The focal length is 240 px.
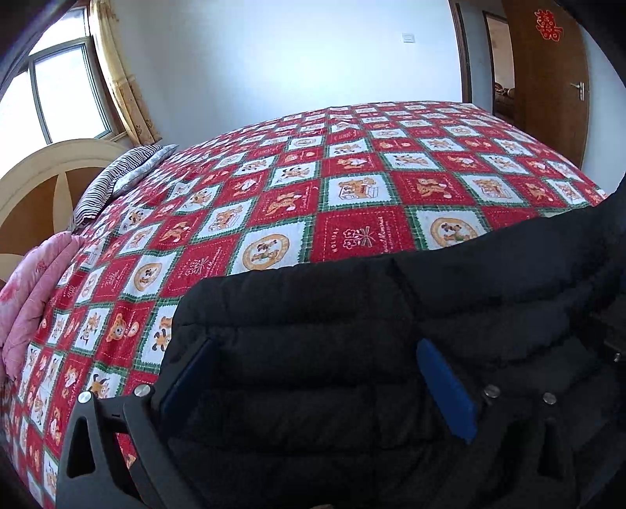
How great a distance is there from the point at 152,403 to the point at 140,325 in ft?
0.65

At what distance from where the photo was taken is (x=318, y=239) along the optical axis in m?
0.21

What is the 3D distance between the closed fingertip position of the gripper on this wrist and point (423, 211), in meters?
0.16

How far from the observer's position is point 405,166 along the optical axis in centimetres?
28.3

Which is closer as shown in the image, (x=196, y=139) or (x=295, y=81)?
(x=295, y=81)

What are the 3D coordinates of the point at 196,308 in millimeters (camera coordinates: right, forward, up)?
(-58, 105, -18)

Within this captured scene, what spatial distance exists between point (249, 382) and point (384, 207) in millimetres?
195

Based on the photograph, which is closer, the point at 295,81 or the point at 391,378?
the point at 391,378

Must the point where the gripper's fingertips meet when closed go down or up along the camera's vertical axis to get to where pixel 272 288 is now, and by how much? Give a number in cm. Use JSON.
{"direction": "up", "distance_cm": 2.7}

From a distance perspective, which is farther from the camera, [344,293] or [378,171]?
[378,171]

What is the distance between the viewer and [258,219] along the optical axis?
26.3cm

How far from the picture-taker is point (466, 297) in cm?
9.3

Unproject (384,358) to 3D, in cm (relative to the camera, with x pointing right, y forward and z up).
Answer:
(2.6, 8.6, -3.4)

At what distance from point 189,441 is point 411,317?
0.357 feet

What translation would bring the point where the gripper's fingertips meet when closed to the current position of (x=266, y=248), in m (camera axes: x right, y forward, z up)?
(-0.045, 0.088, 0.054)

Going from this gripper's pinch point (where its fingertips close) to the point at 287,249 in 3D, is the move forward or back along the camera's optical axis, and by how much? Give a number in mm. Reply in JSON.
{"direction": "forward", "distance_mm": 80}

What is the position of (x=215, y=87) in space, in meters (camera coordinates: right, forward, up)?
(-0.739, 1.270, 1.343)

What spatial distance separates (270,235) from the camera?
23.3 cm

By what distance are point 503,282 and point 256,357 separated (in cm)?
11.9

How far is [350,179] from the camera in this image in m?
0.28

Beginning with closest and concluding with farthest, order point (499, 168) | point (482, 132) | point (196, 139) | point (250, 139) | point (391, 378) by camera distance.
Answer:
point (391, 378) < point (499, 168) < point (482, 132) < point (250, 139) < point (196, 139)

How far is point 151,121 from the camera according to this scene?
1.02 m

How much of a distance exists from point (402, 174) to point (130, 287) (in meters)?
0.37

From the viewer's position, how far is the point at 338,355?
0.09 metres

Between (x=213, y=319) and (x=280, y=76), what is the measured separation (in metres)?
1.79

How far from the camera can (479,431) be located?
0.135 ft

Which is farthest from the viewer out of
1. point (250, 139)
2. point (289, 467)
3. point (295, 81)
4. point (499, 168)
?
point (295, 81)
